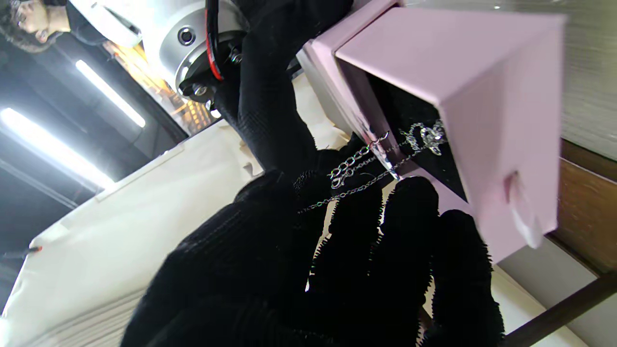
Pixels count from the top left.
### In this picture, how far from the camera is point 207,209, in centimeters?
78.8 cm

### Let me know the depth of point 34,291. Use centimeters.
79.9 cm

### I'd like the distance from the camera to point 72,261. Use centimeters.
83.2 cm

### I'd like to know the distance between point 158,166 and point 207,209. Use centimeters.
39.6 cm

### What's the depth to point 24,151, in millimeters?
2305 mm

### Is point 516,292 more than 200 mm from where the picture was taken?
yep

